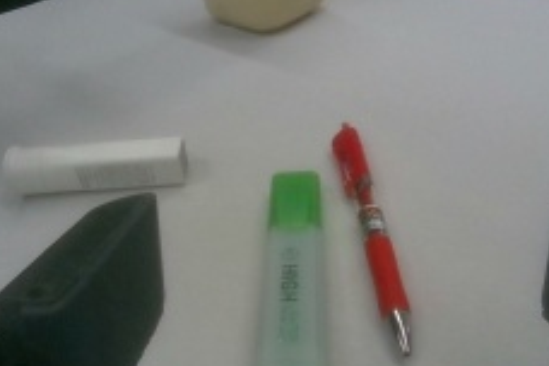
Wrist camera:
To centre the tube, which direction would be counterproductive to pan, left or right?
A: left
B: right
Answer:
B
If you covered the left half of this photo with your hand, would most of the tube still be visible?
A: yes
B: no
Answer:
B
